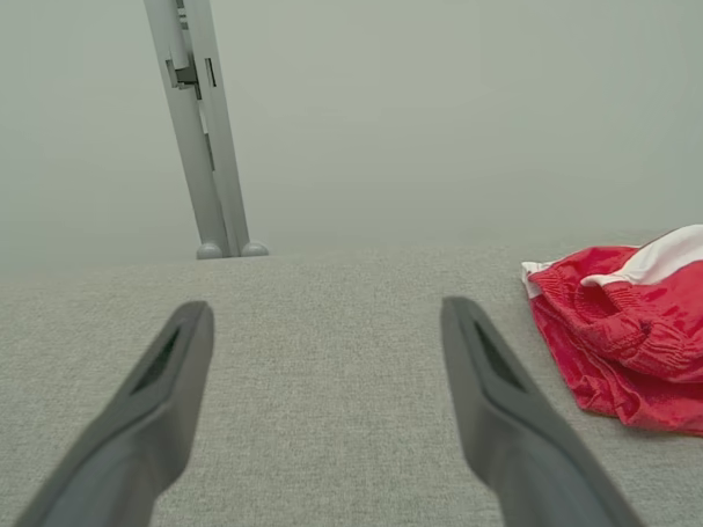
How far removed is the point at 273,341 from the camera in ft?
1.25

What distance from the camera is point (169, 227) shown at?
2.700 feet

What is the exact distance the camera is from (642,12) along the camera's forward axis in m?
0.69

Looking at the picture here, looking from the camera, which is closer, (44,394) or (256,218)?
(44,394)

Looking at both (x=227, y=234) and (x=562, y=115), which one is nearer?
(x=562, y=115)

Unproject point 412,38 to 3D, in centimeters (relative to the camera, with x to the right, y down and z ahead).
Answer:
(7.4, -27.1, 70.0)

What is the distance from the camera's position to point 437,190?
793 mm

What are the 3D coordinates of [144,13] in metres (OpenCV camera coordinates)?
(-0.255, -0.309, 0.688)

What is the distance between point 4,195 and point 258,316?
59.5cm

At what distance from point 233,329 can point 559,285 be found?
0.714 feet

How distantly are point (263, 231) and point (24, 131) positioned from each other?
1.165 feet

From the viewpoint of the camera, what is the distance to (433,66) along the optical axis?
0.71 m

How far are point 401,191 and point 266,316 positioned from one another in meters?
0.42

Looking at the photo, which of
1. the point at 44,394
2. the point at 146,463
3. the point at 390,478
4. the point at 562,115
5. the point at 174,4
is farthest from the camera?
the point at 562,115

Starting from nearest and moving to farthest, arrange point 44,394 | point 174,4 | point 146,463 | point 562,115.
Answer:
point 146,463
point 44,394
point 174,4
point 562,115

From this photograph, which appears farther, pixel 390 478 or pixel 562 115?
pixel 562 115

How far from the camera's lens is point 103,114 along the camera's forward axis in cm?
74.3

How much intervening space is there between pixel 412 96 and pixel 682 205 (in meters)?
0.41

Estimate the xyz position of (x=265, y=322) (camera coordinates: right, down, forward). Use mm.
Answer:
(-61, 42, 405)

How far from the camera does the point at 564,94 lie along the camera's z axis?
0.74m

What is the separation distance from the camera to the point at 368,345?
37.5 centimetres

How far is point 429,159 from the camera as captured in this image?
772 millimetres

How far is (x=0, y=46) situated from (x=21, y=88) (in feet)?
0.18
